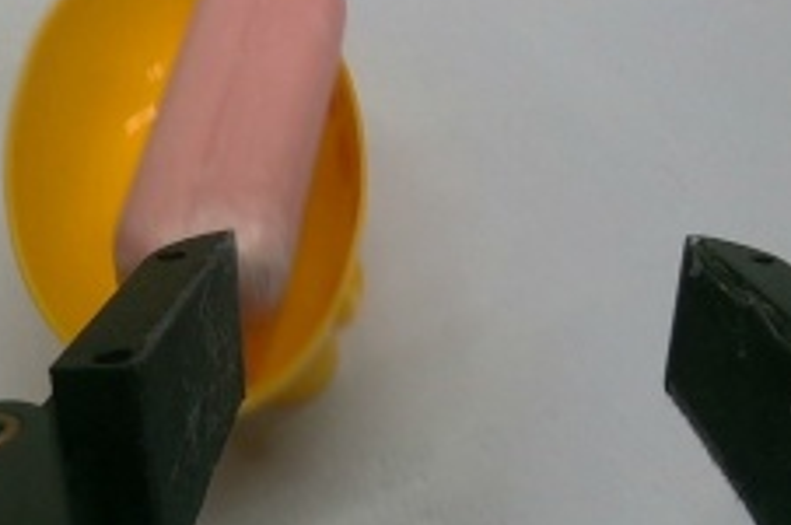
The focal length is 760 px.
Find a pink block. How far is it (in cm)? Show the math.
Position in the image: (239, 113)
Edges: (165, 97), (315, 147)
Span in the image = √((315 − 165)² + (147 − 97)²) = 158 px
Real span ≈ 3.0 cm
Depth = focal length × real span ÷ span in the image = 760 × 3.0 ÷ 158 = 14.4 cm
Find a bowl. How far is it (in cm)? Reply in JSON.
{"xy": [61, 152], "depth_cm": 17.2}
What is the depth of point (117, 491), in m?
0.08
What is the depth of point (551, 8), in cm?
27.0
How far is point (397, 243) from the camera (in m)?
0.21
